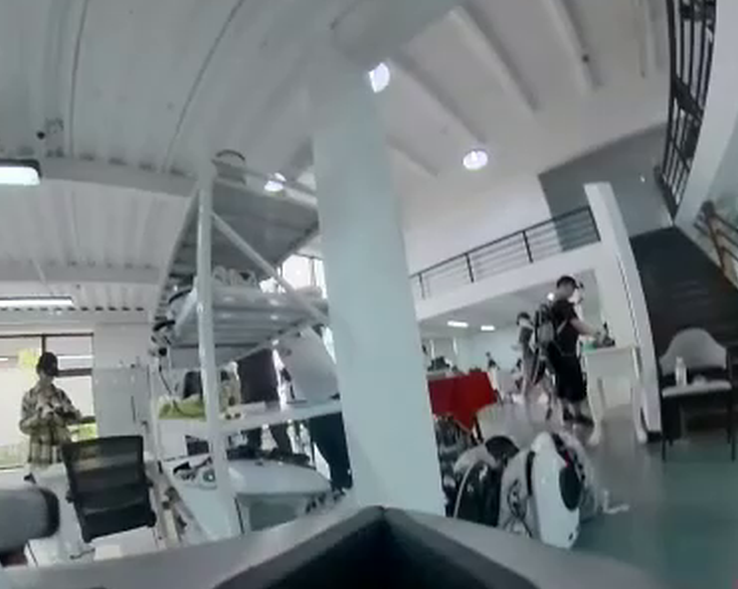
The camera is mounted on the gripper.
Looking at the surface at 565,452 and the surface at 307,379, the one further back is the surface at 307,379.
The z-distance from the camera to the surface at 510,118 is 5.21 m.
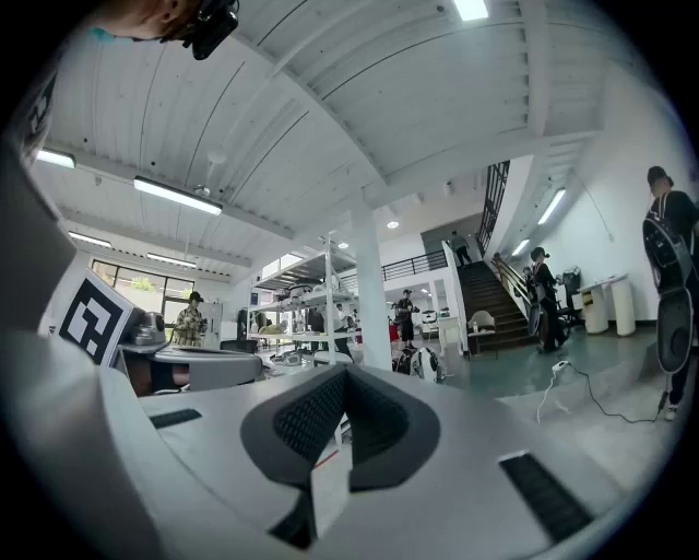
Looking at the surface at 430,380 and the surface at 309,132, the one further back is the surface at 430,380.
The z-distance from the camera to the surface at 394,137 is 1.28 m.
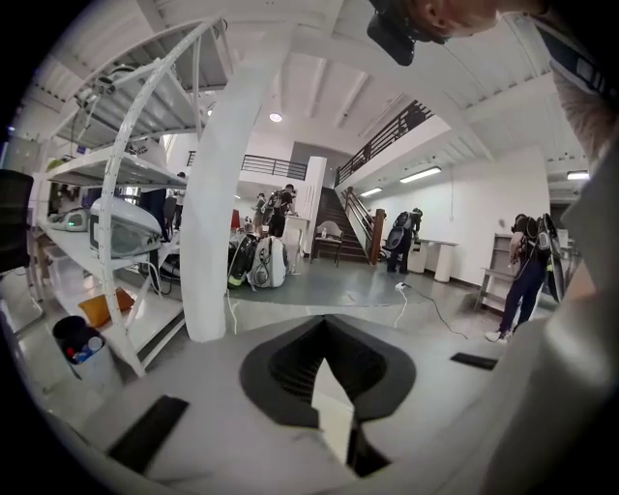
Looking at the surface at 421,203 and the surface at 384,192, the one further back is the surface at 384,192.
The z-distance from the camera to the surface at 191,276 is 0.64 m.
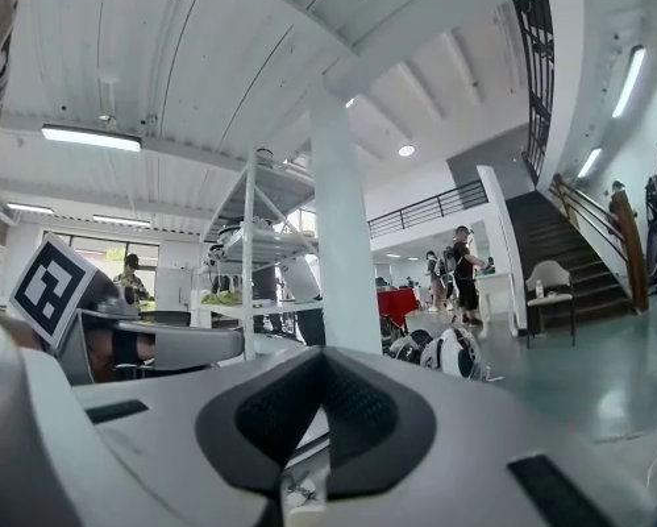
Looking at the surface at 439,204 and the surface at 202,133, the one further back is the surface at 439,204.
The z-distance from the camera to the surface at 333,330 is 1.03 m.
